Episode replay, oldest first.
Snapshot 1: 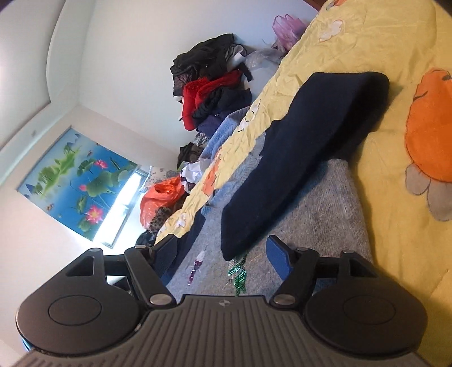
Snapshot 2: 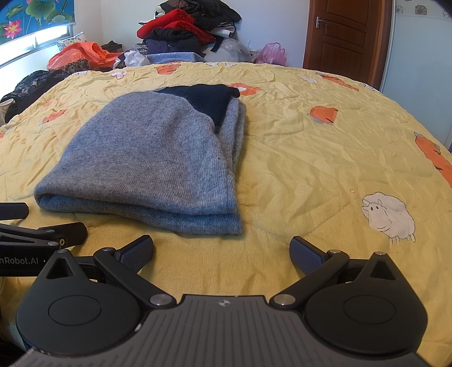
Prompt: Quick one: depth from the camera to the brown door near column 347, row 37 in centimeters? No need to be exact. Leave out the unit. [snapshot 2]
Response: 155

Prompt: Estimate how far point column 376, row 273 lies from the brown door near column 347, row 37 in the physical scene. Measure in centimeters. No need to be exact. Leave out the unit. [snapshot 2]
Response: 261

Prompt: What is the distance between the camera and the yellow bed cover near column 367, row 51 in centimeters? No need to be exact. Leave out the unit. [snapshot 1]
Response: 14

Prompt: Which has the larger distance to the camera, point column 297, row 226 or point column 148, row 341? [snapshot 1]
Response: point column 297, row 226

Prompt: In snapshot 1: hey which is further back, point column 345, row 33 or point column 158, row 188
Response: point column 158, row 188

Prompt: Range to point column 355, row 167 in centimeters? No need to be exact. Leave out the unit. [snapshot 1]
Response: 12

